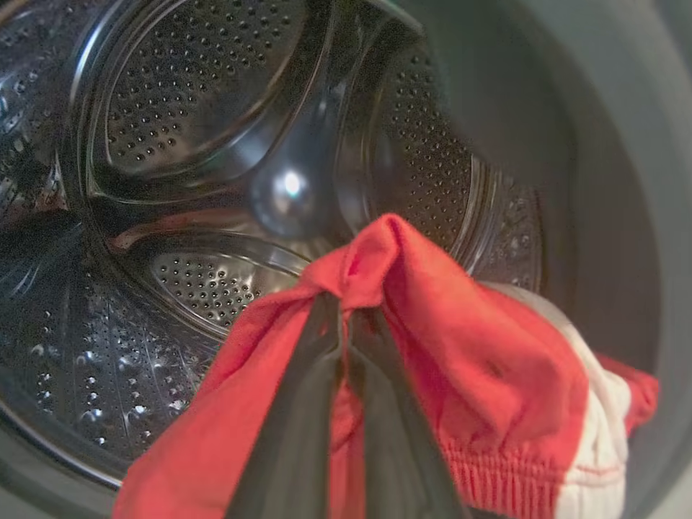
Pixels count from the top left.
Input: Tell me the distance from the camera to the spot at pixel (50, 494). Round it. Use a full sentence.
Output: Measured from the camera, the spot at pixel (50, 494) is 0.20 metres away.
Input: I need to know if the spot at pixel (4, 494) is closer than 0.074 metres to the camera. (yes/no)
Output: No.
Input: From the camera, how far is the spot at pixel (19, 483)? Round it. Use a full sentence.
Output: The spot at pixel (19, 483) has a depth from the camera of 0.19 metres.
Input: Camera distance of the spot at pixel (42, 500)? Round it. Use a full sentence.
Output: In this image, the depth of the spot at pixel (42, 500) is roughly 0.19 metres.
